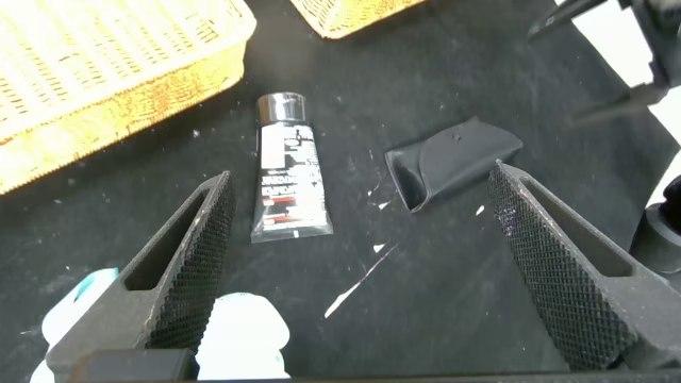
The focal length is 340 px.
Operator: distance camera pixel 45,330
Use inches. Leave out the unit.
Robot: 8
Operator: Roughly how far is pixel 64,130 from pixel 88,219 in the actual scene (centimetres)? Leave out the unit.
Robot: 7
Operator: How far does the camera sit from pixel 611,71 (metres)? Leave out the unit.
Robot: 0.62
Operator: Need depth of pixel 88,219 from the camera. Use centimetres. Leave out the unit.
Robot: 26
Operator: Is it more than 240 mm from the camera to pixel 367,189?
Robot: Yes
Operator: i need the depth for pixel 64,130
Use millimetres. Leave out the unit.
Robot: 237
